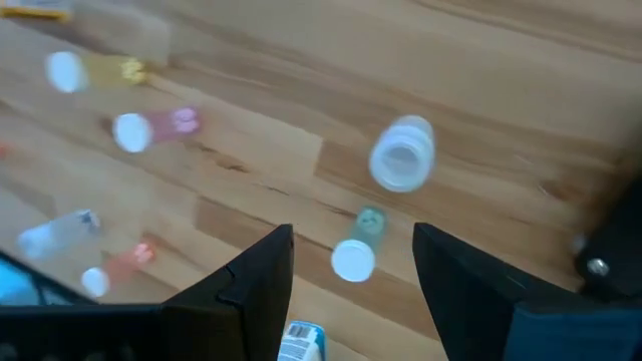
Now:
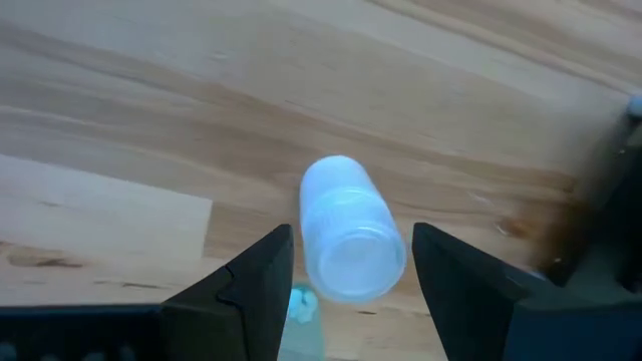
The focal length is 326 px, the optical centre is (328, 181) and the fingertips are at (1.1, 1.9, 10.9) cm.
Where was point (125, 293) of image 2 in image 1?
[267, 194]
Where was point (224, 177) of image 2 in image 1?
[333, 124]
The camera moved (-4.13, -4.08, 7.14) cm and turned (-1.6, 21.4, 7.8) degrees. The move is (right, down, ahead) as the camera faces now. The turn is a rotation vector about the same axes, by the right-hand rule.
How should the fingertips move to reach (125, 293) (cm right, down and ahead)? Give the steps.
Match in image 1: (267, 194)
Lens distortion: small
With the camera's turn undone = (267, 194) rotated by (1.6, -21.4, -7.8) degrees = (127, 205)
Disparity in y = 205 - 293 = -88 px
Pixels from centre = 205 - 181 = 24 px
Depth = (focal length * move down - pixels from centre * move ahead) / disparity = (326 * (-4.08) - 24 * 7.14) / (-88) = (-1330.08 - 171.36) / (-88) = -1501.44 / (-88) = 17.1 cm
Right of the camera = (x - centre x) * depth / focal length = (125 - 328) * 17.1 / 326 = -10.6 cm
Down from the camera = (y - centre y) * depth / focal length = (293 - 181) * 17.1 / 326 = 5.9 cm
Offset = (right, down, depth) - fingertips = (-10.6, 5.9, 17.1) - (1.1, 1.9, 10.9) = (-11.7, 4.0, 6.2) cm
Between the fingers? no
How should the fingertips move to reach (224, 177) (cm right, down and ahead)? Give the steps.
Match in image 1: (333, 124)
Lens distortion: small
With the camera's turn undone = (333, 124) rotated by (1.6, -21.4, -7.8) degrees = (197, 119)
Disparity in y = 119 - 177 = -58 px
Pixels from centre = 119 - 181 = -62 px
Depth = (focal length * move down - pixels from centre * move ahead) / disparity = (326 * (-4.08) - (-62) * 7.14) / (-58) = (-1330.08 - (-442.68)) / (-58) = -887.4 / (-58) = 15.3 cm
Right of the camera = (x - centre x) * depth / focal length = (224 - 328) * 15.3 / 326 = -4.9 cm
Down from the camera = (y - centre y) * depth / focal length = (177 - 181) * 15.3 / 326 = -0.2 cm
Offset = (right, down, depth) - fingertips = (-4.9, -0.2, 15.3) - (1.1, 1.9, 10.9) = (-6.0, -2.1, 4.4) cm
Between the fingers? no
